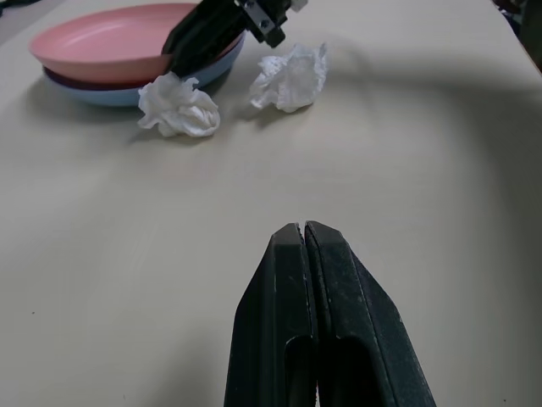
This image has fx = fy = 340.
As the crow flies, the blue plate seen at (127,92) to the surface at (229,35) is 88 mm.
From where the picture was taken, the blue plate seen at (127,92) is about 250 mm away.
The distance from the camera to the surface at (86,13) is 462 mm.
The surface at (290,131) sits 247 mm from the camera.
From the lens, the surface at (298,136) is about 243 mm away.
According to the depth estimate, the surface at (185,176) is 225 mm from the camera.
